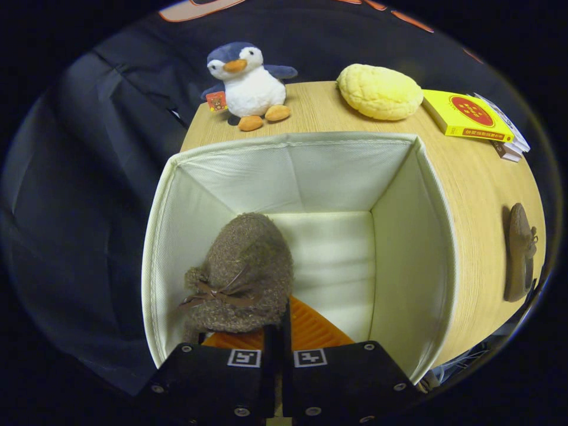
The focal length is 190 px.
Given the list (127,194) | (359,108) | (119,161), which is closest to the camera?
(359,108)

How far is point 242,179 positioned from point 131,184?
2.243 ft

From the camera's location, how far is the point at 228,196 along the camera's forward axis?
217 mm

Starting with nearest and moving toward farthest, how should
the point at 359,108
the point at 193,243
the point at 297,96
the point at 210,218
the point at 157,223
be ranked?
the point at 157,223, the point at 193,243, the point at 210,218, the point at 359,108, the point at 297,96

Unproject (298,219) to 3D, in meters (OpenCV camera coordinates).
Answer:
(0.020, 0.011, 0.268)

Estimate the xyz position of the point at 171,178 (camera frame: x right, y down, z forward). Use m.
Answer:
(-0.099, -0.036, 0.149)

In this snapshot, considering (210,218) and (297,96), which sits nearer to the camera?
(210,218)

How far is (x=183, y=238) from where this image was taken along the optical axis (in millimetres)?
158

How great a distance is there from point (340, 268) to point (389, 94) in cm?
33.5

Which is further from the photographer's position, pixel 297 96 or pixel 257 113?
pixel 297 96

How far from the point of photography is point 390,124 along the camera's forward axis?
12.44 inches

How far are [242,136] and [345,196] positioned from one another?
26.8 cm

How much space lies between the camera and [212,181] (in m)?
0.184

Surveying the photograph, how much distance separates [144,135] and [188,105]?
233 mm

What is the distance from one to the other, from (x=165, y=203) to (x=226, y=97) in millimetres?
294

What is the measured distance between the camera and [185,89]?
0.531m

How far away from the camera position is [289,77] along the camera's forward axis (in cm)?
28.6

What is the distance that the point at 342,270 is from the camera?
0.779ft

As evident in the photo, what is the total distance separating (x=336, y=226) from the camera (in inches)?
10.09

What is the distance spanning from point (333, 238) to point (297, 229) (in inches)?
1.99

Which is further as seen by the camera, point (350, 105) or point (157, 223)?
point (350, 105)

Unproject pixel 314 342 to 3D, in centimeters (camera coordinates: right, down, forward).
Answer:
(1.6, 7.4, 7.5)

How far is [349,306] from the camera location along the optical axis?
219 millimetres
